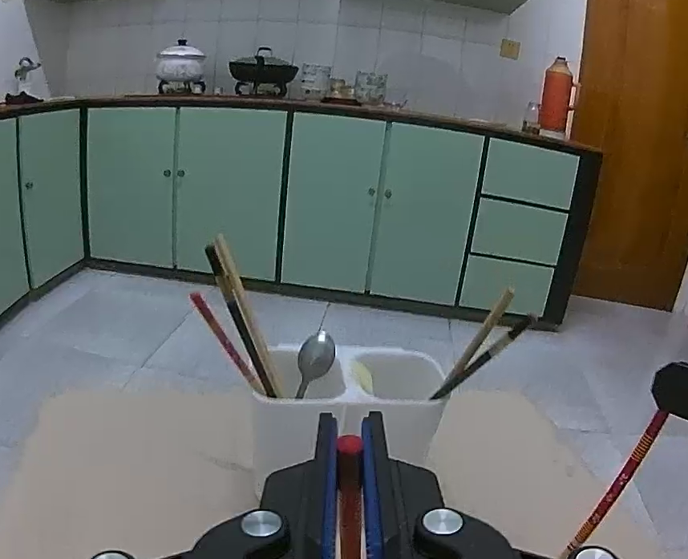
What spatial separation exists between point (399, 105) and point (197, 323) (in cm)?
133.7

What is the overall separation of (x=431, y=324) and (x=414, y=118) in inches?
31.11

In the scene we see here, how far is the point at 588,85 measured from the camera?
203.6 cm

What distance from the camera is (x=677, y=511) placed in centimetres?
99.1

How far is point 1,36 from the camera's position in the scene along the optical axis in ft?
5.55

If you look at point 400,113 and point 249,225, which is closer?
point 400,113

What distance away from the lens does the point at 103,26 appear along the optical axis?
2.18m

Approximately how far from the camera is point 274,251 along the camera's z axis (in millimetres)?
1961

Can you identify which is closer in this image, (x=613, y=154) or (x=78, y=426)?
(x=78, y=426)

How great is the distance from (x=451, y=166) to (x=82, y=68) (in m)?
2.05

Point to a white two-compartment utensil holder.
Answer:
[350,423]

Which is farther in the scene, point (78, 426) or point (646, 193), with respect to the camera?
point (646, 193)

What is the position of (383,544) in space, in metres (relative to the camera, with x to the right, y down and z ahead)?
(0.007, 0.044, 0.073)

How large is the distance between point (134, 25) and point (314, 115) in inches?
51.31

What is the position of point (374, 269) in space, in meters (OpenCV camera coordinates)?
(0.118, -0.041, 1.938)

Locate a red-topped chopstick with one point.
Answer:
[349,556]

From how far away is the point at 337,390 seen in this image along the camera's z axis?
0.37 meters

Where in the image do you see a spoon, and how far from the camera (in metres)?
(315, 360), 0.388 metres

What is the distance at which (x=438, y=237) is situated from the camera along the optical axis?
1859 mm

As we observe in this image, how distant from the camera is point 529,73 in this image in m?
2.06
